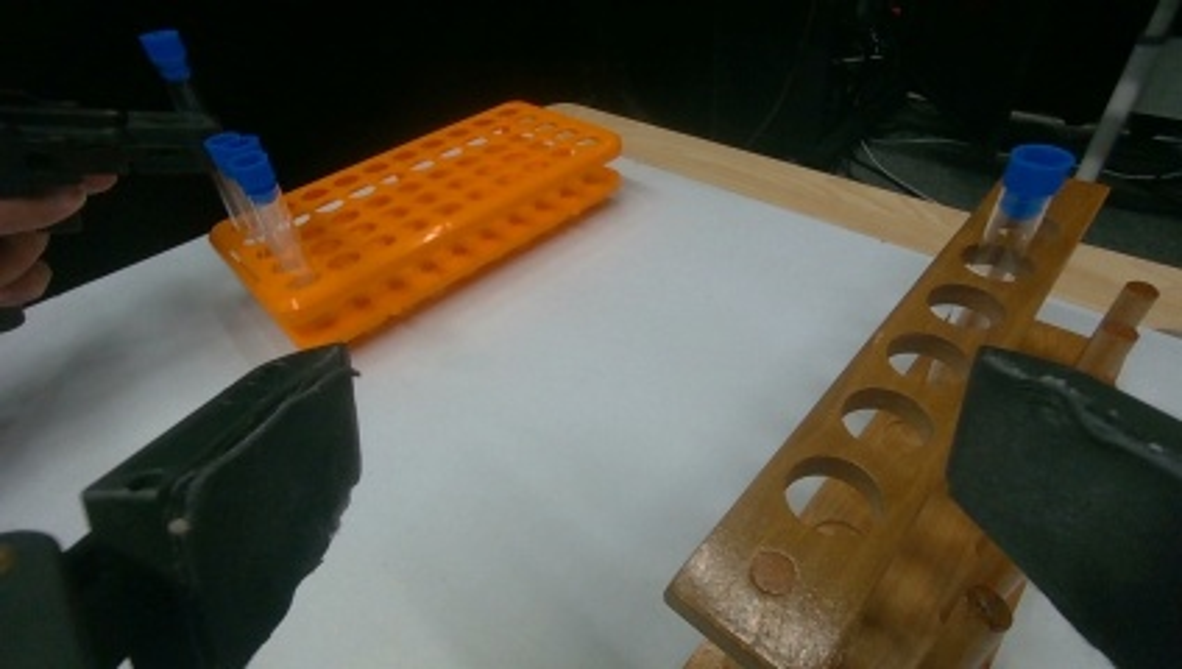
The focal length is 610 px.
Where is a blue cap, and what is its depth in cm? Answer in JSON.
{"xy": [171, 62], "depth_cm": 28.1}
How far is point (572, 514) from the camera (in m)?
0.247
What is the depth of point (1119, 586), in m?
0.063
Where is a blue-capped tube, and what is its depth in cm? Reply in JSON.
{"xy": [252, 171], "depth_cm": 26.2}
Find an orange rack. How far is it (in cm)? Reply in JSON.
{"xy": [453, 202], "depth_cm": 36.1}
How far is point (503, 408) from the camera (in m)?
0.295
